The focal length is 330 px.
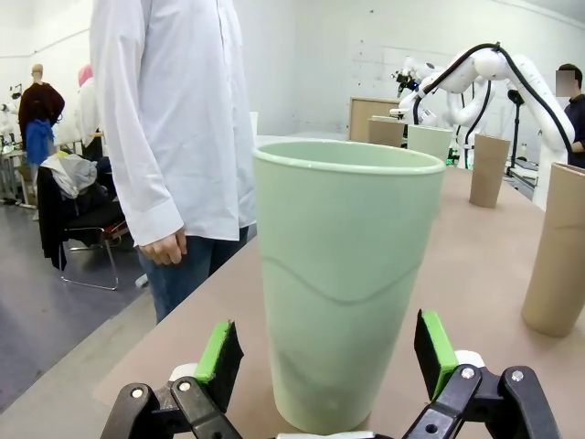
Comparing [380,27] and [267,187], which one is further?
[380,27]

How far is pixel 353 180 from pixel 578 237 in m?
0.247

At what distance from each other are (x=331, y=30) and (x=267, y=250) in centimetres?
393.5

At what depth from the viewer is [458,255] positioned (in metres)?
0.423

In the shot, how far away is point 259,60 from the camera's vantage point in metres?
2.560

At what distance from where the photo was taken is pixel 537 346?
23.4 cm

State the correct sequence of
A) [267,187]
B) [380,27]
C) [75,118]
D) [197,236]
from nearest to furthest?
[267,187], [197,236], [380,27], [75,118]

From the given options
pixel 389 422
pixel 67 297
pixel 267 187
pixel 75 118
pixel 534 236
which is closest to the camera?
pixel 267 187

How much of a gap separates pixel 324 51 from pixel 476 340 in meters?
3.813

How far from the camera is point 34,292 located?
5.559 ft

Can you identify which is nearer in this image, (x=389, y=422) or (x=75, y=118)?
(x=389, y=422)

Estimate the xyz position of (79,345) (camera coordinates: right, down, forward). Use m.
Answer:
(-1.075, 0.595, 1.346)

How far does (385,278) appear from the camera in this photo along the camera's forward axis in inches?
4.53

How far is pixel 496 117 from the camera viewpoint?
269.5cm

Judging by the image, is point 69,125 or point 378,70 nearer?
point 378,70

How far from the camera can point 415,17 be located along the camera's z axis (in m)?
3.067

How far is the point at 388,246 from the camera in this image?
10.8 centimetres

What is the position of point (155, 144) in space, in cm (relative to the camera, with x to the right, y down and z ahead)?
(-25.8, -15.5, 57.4)

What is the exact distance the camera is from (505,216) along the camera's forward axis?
0.603 metres

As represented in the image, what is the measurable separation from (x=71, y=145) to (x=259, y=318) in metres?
5.277

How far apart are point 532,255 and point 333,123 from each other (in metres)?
3.502

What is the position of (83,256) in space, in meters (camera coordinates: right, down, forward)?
(-1.638, 0.235, 2.229)

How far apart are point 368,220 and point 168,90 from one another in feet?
1.916
